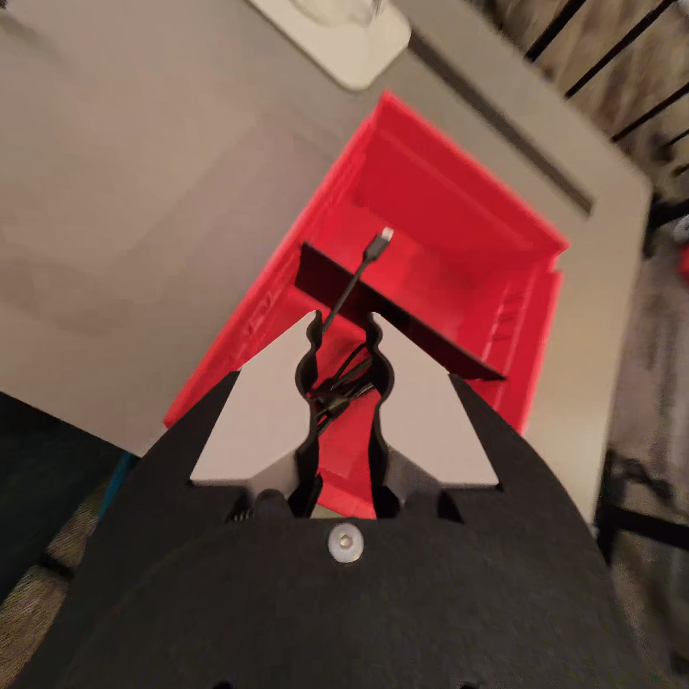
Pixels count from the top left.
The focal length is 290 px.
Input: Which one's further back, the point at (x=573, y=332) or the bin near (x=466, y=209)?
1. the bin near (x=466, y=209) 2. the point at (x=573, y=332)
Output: 2
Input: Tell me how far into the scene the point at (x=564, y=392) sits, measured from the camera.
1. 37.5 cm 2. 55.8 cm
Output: 1
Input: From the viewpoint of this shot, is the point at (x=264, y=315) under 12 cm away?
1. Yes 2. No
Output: 2
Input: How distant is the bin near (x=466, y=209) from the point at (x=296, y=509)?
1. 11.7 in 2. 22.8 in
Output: 1
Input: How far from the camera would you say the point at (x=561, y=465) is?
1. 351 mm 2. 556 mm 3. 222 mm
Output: 1
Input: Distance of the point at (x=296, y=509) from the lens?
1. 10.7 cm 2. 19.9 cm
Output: 2
